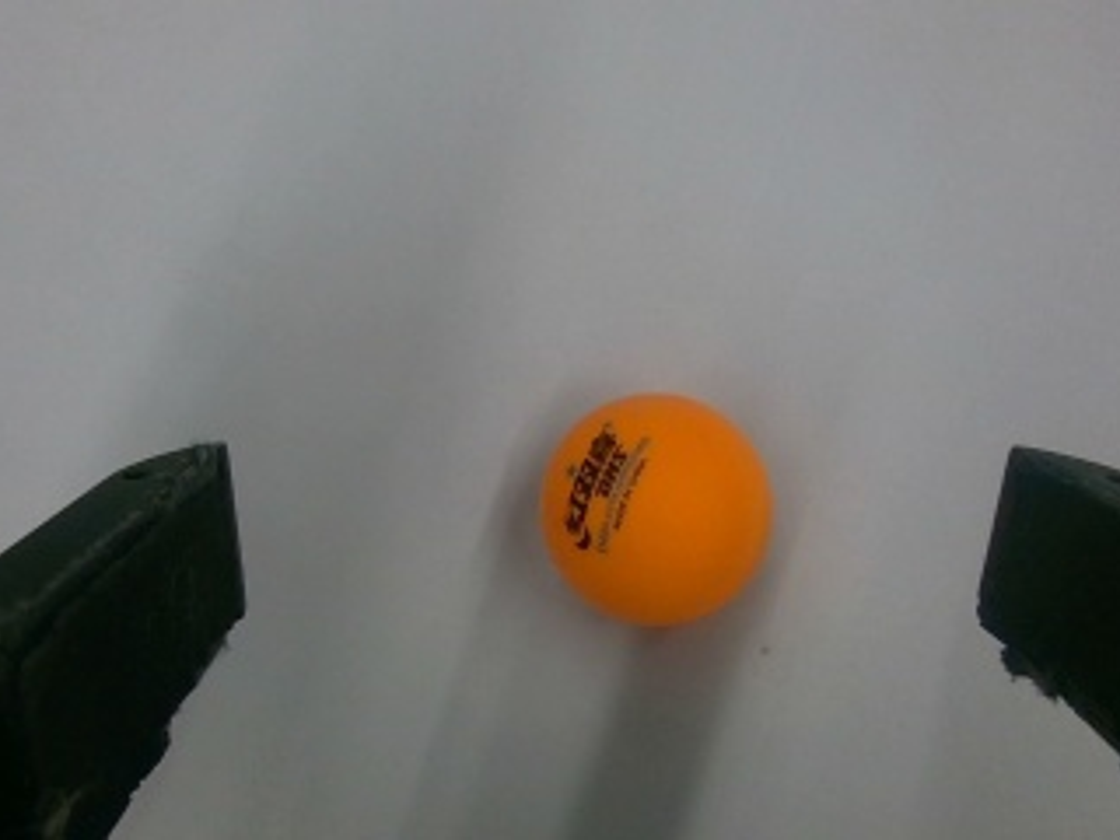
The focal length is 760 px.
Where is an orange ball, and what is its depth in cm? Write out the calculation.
Pixel: (659, 498)
Opposite edges: (544, 511), (771, 511)
Span in the image = 771 − 544 = 227 px
Actual span ≈ 3.9 cm
Depth = focal length × actual span ÷ span in the image = 760 × 3.9 ÷ 227 = 13.1 cm
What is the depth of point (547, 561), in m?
0.16
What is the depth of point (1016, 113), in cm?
17.2
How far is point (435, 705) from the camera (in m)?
0.16
